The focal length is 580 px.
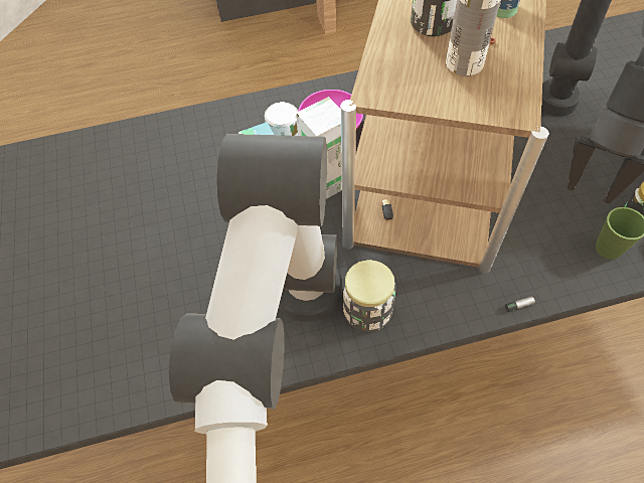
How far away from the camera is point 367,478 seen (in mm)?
1605

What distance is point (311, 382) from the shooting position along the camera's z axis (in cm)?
96.3

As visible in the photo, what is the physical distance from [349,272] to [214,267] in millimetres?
283

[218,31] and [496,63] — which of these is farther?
[218,31]

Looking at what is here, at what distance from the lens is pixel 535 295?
1.019m

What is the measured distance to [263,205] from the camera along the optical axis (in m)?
0.575

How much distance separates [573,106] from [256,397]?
38.60 inches

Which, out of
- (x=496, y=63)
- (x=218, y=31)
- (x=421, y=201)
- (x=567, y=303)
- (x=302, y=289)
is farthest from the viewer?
(x=218, y=31)

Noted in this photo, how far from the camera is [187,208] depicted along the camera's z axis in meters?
1.147

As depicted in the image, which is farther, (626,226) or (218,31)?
(218,31)

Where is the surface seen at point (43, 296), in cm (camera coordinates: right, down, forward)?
(-50.9, 10.0, 105.5)

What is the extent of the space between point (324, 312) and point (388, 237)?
0.197m

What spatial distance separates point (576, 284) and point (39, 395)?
940 mm

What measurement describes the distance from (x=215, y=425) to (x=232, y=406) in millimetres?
25

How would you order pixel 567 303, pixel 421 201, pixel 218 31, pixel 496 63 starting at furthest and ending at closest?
pixel 218 31 > pixel 421 201 > pixel 567 303 > pixel 496 63

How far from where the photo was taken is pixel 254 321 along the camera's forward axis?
22.86 inches

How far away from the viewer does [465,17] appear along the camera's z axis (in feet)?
2.386

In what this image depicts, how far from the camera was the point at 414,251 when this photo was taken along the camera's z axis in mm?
1062

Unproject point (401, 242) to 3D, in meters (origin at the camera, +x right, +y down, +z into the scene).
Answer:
(0.149, 0.001, 1.073)

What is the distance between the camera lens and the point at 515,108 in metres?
0.770

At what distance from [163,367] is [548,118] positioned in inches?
36.68

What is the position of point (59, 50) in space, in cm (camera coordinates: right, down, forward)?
(-118.7, -86.4, 261.3)

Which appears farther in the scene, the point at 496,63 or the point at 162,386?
the point at 162,386
